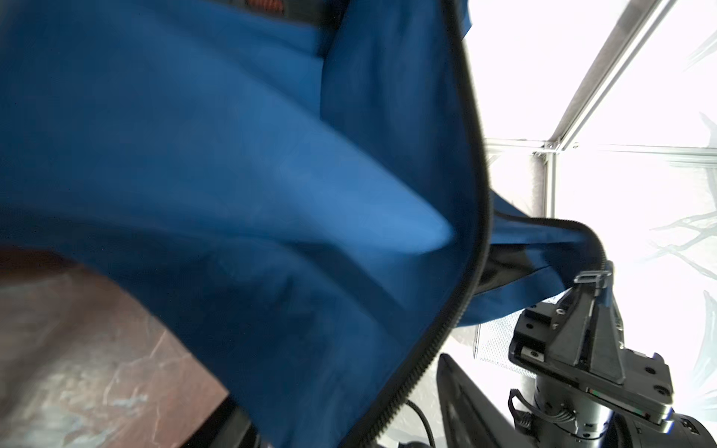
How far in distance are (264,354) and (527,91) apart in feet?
2.654

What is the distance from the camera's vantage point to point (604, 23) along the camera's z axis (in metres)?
0.480

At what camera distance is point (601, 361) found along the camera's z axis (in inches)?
7.46

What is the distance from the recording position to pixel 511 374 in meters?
0.627

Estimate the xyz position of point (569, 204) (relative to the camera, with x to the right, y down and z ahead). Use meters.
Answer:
(0.606, -0.049, 0.719)

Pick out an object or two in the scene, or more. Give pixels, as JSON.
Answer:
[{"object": "zipper", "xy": [483, 196]}]

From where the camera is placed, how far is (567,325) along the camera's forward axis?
0.204 m

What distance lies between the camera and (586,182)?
2.373ft

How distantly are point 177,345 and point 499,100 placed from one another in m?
0.823

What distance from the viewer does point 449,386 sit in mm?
90

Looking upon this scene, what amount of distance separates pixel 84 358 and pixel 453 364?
0.406 feet

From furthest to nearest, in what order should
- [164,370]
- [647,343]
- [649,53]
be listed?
[647,343] → [649,53] → [164,370]

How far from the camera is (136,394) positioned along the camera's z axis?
9.7 centimetres

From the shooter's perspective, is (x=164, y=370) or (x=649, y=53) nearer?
(x=164, y=370)

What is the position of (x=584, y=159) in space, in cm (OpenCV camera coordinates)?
(67.1, -17.6, 74.2)

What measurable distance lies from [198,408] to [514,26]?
0.736m

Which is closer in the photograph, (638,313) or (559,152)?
(638,313)

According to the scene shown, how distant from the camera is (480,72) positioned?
2.072 ft
